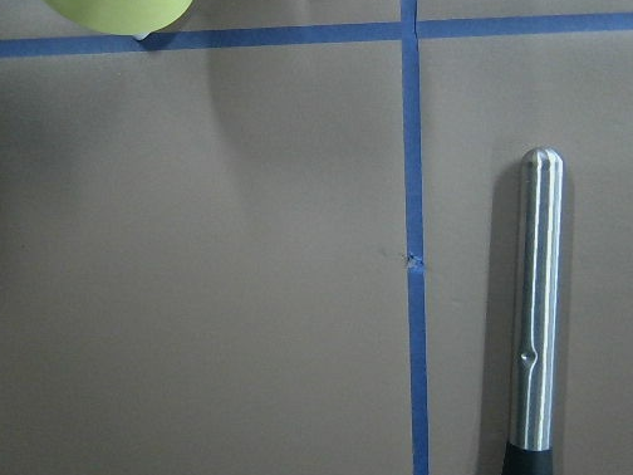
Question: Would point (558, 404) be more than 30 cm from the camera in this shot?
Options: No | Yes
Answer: Yes

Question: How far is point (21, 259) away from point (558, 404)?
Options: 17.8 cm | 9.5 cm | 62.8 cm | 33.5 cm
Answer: 33.5 cm

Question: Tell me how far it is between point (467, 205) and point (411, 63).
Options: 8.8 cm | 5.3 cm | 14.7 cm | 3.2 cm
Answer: 8.8 cm

